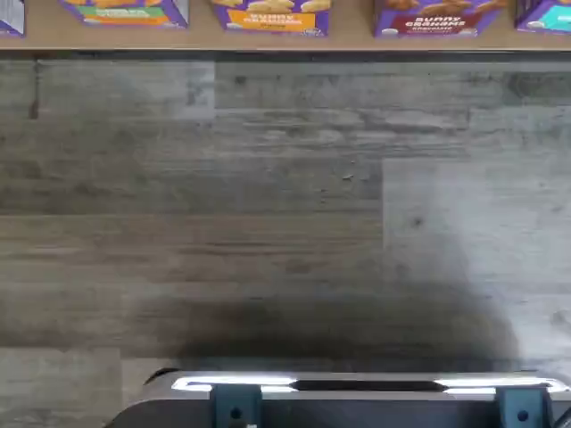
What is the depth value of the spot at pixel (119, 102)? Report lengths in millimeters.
802
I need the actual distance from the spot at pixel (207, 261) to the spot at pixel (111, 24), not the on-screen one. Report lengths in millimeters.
348
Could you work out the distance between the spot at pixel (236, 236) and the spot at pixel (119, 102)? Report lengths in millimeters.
264
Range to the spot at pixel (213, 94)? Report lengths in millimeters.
799
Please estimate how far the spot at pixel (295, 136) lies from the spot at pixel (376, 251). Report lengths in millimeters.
207
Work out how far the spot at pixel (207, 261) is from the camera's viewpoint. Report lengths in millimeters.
801
